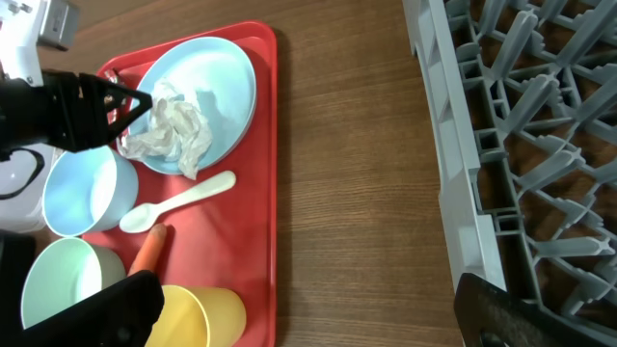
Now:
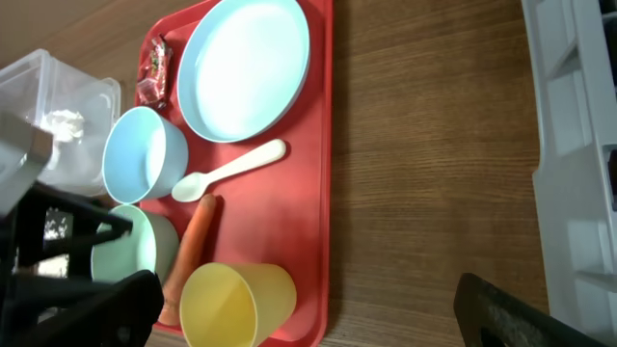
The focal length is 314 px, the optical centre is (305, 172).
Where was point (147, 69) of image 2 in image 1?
hidden
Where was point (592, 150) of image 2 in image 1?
[463, 173]
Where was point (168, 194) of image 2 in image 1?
[115, 226]
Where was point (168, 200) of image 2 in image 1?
[114, 233]
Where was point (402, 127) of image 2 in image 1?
[337, 159]
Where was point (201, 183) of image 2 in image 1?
[152, 213]
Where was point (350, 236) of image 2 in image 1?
[295, 257]
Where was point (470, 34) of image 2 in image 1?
[388, 85]
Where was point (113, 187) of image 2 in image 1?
[54, 220]
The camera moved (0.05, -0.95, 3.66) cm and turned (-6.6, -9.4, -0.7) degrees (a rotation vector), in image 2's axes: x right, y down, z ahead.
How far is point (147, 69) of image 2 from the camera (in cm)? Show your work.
Same point in image 1: hidden, so can't triangulate
Depth ≈ 43.4 cm
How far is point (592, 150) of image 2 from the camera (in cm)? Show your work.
Same point in image 1: (463, 173)
Lens distortion: small
With the camera's turn undone = (463, 173) rotated by (6.6, 9.4, 0.7) degrees = (536, 137)
Shift in x = 536 - 592 = -56 px
Pixels from centre = 536 - 305 = 231 px
Depth = (focal length × move right - pixels from centre × move ahead) / shift = (314 × 0.05 - 231 × 3.66) / (-56) = (15.7 - 845.46) / (-56) = -829.76 / (-56) = 14.8 cm
